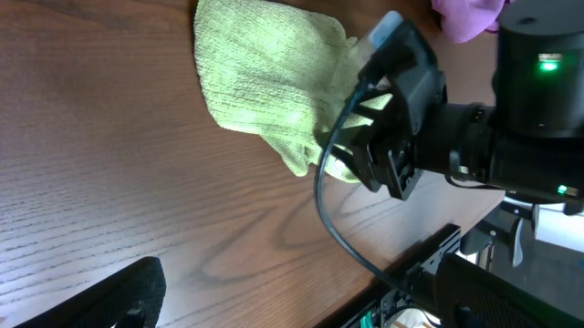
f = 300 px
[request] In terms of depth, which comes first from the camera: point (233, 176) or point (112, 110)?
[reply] Point (112, 110)
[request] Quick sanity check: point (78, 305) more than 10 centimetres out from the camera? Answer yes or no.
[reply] No
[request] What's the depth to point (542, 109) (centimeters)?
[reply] About 15.3 centimetres
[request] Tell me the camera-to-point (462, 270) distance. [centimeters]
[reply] About 7.7 centimetres
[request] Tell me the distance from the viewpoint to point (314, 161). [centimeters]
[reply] About 34.2 centimetres
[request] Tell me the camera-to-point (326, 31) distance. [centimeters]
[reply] About 32.2 centimetres
